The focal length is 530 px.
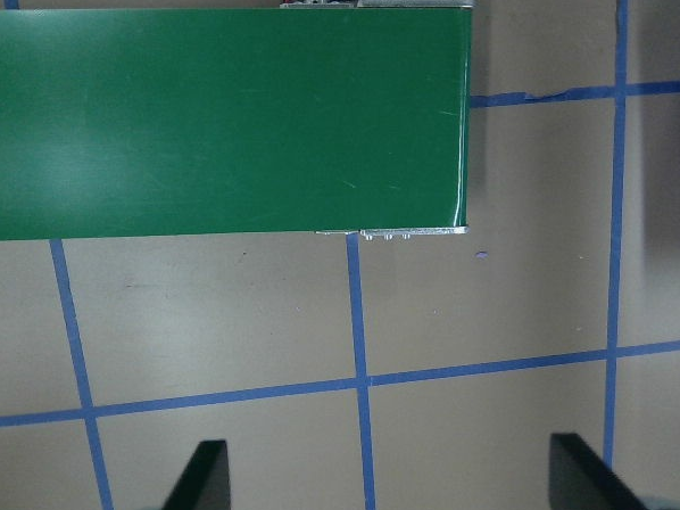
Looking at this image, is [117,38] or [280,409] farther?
[280,409]

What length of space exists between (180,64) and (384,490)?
0.417 m

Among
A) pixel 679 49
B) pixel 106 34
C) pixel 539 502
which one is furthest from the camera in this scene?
pixel 539 502

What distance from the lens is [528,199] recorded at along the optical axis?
456 millimetres

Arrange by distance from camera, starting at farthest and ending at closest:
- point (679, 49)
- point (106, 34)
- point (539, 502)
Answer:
1. point (539, 502)
2. point (679, 49)
3. point (106, 34)

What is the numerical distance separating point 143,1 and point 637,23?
399 millimetres

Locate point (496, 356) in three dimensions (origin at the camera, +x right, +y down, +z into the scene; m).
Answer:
(0.145, 0.095, 0.487)

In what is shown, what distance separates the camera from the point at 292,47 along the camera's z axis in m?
0.354

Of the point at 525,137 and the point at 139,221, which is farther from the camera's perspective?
the point at 525,137

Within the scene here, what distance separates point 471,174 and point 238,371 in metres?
0.268

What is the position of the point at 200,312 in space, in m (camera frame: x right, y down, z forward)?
(-0.120, 0.050, 0.458)

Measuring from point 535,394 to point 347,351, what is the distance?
0.187 metres

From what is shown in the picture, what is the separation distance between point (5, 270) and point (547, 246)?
0.463 metres

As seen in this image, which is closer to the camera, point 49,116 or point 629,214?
point 49,116

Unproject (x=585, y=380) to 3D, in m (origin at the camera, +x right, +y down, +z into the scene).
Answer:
(0.235, 0.120, 0.499)

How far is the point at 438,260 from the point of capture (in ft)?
1.517

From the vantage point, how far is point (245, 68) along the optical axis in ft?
1.165

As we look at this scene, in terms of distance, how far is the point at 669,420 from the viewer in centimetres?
51.6

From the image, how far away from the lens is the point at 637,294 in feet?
1.584

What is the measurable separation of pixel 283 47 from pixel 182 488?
30.3 cm

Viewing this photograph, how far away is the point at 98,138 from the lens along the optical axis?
359 millimetres

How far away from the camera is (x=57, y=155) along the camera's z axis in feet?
1.176

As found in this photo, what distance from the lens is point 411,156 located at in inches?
14.64
